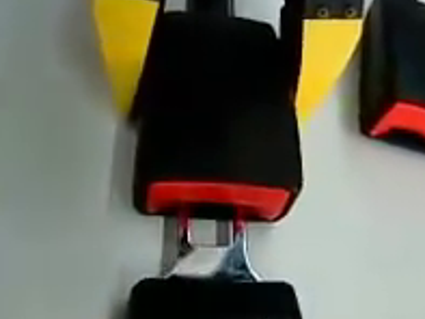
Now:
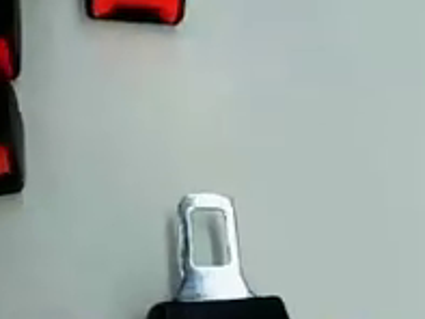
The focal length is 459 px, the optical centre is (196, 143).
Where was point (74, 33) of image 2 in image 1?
[353, 153]
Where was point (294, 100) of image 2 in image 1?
out of view
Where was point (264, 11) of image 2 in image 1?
out of view
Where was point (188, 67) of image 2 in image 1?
out of view
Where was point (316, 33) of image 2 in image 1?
out of view
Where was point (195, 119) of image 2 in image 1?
out of view
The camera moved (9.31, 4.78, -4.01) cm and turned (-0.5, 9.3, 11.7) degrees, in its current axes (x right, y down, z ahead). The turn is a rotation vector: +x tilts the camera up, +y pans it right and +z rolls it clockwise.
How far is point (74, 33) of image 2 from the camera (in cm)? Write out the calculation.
Match in image 1: (353, 153)
Lens distortion: too large to triangulate
Estimated depth: about 21.8 cm
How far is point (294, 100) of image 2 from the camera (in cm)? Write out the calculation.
Match in image 1: out of view, so can't triangulate
Estimated depth: about 22.1 cm
